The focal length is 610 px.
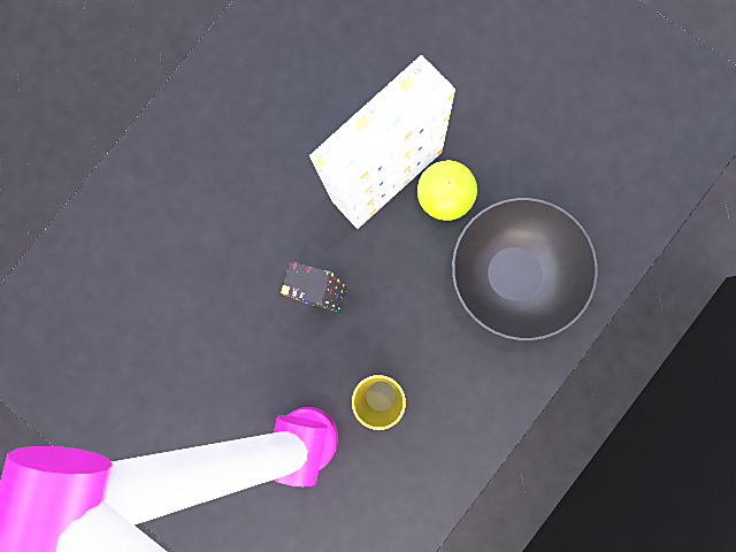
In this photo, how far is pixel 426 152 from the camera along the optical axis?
79.0 centimetres

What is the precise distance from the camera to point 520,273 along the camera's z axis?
84.0cm

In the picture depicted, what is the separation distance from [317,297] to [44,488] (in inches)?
13.28

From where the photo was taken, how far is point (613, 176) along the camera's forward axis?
85.1 cm

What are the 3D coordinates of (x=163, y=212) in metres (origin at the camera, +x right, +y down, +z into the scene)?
(-0.297, -0.093, 0.882)

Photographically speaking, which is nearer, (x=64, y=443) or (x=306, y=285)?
(x=306, y=285)

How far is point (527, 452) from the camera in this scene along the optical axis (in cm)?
146.6

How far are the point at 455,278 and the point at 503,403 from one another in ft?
0.616

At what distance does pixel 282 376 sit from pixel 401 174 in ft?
1.061

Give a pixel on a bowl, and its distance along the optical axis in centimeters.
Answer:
[524,269], 84.0 centimeters

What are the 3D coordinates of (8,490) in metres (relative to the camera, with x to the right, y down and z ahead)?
(-0.221, 0.132, 0.373)

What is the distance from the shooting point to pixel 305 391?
33.19 inches

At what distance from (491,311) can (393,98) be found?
32.6 centimetres

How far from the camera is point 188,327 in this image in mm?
862

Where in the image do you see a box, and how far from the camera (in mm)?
(386,142), 645 mm

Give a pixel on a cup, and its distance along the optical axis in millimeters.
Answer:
[378,403], 832 millimeters

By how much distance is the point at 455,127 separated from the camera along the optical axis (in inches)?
34.28

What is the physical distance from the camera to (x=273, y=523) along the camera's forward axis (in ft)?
2.713

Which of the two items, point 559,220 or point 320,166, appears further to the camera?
point 559,220

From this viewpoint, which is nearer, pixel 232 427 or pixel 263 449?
pixel 263 449
